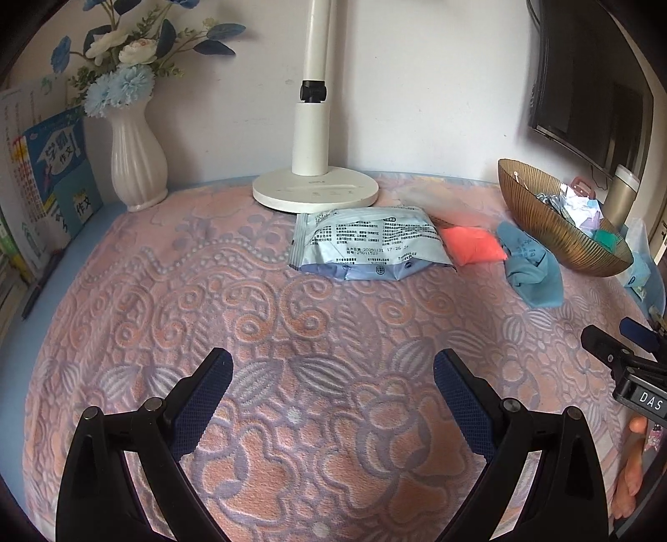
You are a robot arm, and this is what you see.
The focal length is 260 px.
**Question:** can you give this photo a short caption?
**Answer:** gripper jaws over a floral-patterned tabletop

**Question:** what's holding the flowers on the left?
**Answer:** a white ridged vase

**Question:** Give the 3D distance separating the point at (444, 365) and the orange-pink pouch seen at (471, 246). No need to be exact.
**Answer:** 16 cm.

**Question:** The blue cloth seen at (530, 267) is how far from the camera? No need to be exact.
**Answer:** 20 cm.

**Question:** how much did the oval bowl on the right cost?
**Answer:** can't tell from the photo

